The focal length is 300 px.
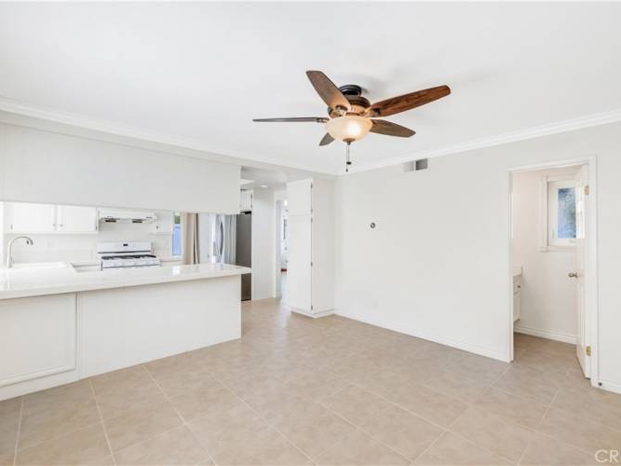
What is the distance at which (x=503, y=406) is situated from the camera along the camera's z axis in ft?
8.00

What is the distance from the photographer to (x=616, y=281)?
2.61 metres

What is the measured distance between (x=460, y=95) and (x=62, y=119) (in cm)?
358

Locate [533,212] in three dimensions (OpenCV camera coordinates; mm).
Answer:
(3218, -302, 4215)

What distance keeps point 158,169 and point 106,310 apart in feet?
5.37

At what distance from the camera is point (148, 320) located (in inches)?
138

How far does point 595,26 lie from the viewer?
61.4 inches

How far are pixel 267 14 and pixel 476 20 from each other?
110 cm

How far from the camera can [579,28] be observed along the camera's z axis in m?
1.58

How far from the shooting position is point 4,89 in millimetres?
2536

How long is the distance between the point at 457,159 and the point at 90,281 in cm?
426

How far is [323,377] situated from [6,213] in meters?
4.89

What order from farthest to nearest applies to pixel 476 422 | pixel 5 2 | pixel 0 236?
pixel 0 236
pixel 476 422
pixel 5 2

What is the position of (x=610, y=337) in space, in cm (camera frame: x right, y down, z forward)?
(275, 96, 264)

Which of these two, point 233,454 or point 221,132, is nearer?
point 233,454

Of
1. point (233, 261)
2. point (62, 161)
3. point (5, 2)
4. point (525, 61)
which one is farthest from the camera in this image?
point (233, 261)

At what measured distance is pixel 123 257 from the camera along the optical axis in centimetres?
524

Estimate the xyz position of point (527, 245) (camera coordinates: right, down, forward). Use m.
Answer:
(3.17, 0.18, 4.26)

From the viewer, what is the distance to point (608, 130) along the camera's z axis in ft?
8.73

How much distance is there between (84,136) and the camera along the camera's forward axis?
127 inches

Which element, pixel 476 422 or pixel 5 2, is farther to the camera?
pixel 476 422

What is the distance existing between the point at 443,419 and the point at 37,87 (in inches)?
160

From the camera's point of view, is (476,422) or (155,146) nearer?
(476,422)
